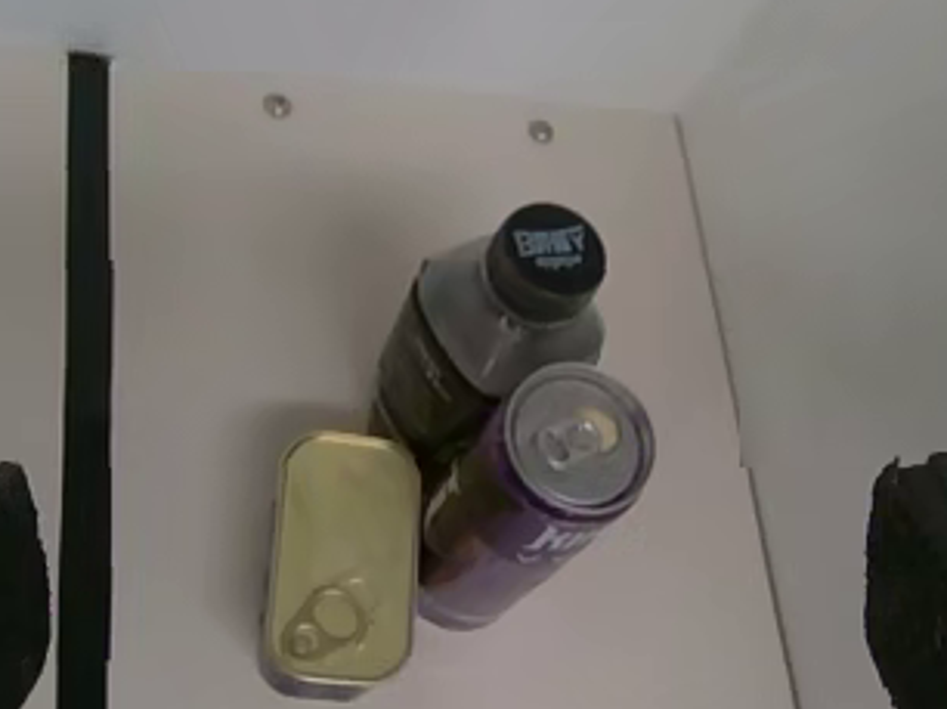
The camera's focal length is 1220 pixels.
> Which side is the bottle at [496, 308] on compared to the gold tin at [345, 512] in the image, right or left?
right
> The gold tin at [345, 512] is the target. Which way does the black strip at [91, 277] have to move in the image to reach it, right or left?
right
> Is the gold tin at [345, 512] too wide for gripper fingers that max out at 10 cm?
nope
